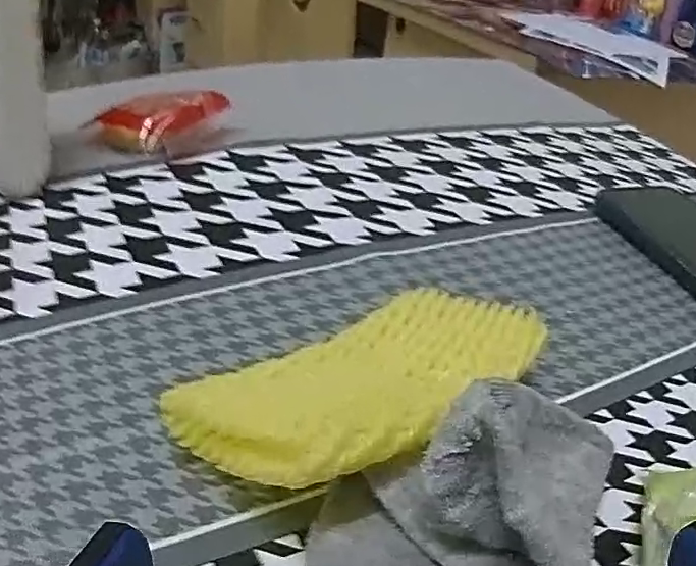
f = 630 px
> What's the depth to the spot at (538, 329)? Reply in plain English.
The depth is 7.8 inches.
> For this image, is the spot at (84, 16) less than 60 inches away from the camera? Return a boolean.
false
> What's the distance from my viewpoint to the spot at (611, 543)? Reply in plain English.
Roughly 6.4 inches.
> When you look at this photo, can you tell me which of the two, the spot at (81, 5) or the spot at (141, 425), is positioned farther away from the camera that took it? Reply in plain English.
The spot at (81, 5), it's more distant.
> What depth does the camera see the spot at (298, 7) at? Reply in plain English.
Close to 44.3 inches.
> Looking at this photo, what's the depth of the spot at (537, 82)? Reply in plain English.
Approximately 22.0 inches.
